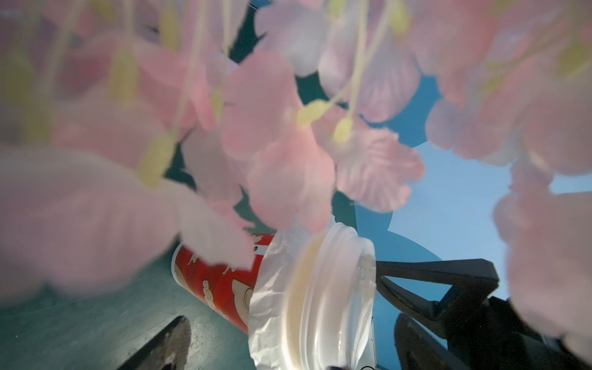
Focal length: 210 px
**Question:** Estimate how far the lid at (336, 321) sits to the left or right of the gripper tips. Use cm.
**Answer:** Right by 2cm.

